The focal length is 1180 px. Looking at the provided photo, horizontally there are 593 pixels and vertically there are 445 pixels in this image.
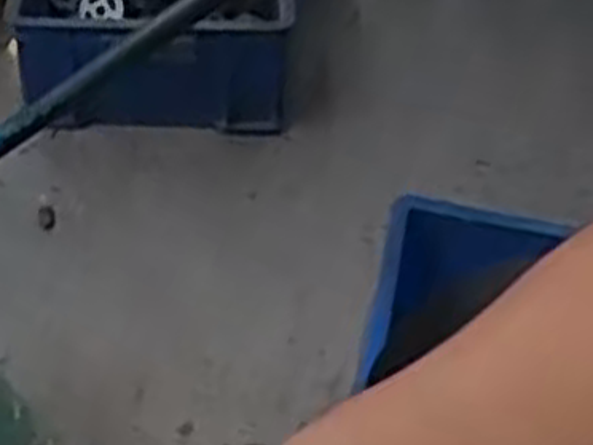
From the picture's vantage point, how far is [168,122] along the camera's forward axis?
131.3 cm

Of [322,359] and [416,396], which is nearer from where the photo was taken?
[416,396]

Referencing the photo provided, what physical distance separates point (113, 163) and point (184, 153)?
8.2cm

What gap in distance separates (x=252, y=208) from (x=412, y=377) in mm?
896

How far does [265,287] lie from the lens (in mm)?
1160

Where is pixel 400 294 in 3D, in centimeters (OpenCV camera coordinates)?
(8.5, 5.9, 101.2)

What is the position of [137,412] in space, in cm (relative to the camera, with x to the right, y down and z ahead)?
(-14.1, 16.8, 104.7)

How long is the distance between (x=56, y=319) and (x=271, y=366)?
20.3cm

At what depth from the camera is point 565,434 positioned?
338 mm

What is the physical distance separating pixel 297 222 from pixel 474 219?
23.6cm

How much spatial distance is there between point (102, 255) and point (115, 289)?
0.178 feet

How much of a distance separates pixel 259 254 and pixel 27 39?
333 mm

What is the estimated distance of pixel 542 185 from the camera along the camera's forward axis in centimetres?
135.5

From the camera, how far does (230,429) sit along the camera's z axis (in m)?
1.023

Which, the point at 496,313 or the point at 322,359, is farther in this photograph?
the point at 322,359

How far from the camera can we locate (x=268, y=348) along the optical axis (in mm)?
1116

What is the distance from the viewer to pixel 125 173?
1260 mm

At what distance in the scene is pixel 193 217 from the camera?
1224mm

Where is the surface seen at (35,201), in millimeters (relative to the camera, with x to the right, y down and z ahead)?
(-273, -21, 1218)

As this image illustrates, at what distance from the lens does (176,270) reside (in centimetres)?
115.5
